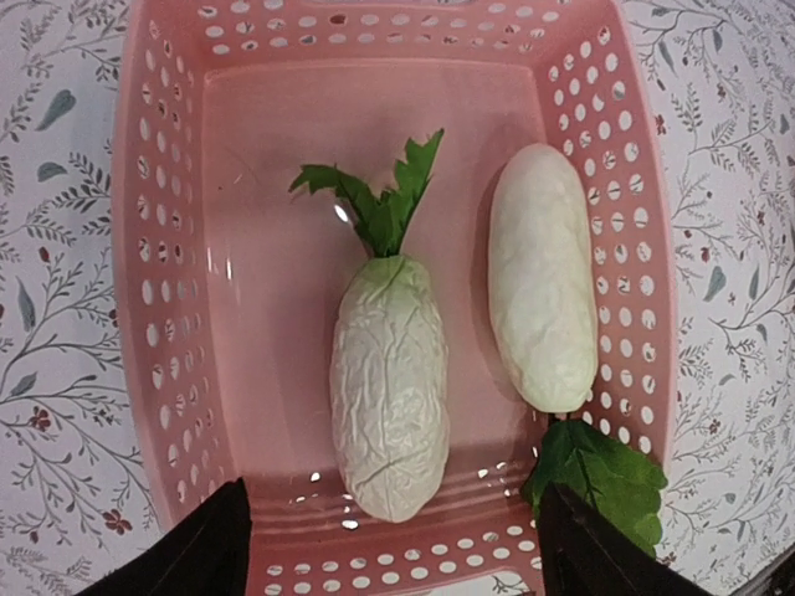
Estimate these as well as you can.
Q: how far to the smooth radish at (542, 277) from the fingertips
A: 116 millimetres
Q: If the gripper moves 50 millimetres in the direction it points, is it still short of the wrinkled radish at (386, 384), or not? Write 1 for yes and 0 for no.
A: 1
Q: For alignment with the wrinkled radish at (386, 384), what lateral step should the arm take?
A: 3 millimetres left
